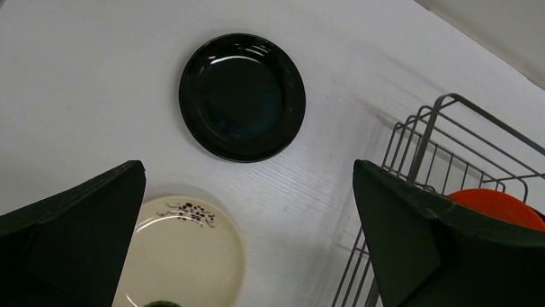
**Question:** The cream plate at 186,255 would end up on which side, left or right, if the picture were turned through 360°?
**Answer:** Left.

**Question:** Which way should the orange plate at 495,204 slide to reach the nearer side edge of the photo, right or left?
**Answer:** Right.

